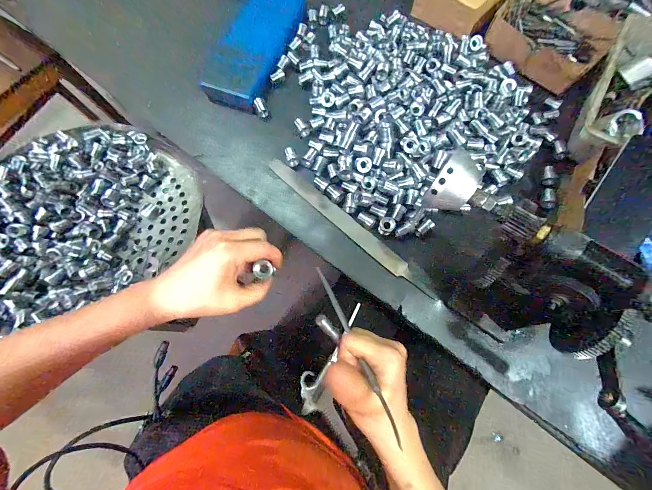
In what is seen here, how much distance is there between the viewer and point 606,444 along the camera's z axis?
323mm

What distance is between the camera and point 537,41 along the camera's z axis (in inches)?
18.21

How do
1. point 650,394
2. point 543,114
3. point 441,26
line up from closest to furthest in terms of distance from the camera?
point 650,394 → point 543,114 → point 441,26

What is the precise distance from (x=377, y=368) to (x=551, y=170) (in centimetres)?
39.8

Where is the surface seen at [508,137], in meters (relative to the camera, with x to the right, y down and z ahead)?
(0.269, -0.158, 0.413)

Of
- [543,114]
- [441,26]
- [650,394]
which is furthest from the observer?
[441,26]

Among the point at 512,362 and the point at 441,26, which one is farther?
the point at 441,26

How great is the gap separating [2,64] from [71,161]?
1.445ft

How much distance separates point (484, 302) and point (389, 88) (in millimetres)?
335

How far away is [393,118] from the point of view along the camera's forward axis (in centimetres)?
40.7

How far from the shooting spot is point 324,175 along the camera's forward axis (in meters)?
0.414

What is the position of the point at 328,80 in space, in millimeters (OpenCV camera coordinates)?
(4, -265, 453)

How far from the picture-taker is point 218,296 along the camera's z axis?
25.6cm

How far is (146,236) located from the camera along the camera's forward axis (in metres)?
0.458

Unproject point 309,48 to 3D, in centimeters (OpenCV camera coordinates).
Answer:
(-2.8, -33.9, 48.4)

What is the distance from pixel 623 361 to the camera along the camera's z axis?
0.365 metres

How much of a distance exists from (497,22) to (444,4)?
3.75 inches

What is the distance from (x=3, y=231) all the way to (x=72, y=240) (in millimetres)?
91

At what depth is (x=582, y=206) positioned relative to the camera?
36.0 cm

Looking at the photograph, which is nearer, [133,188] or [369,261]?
[369,261]

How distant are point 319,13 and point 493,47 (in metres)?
0.311

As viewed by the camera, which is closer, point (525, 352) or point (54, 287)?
point (525, 352)

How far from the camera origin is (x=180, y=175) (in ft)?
1.598
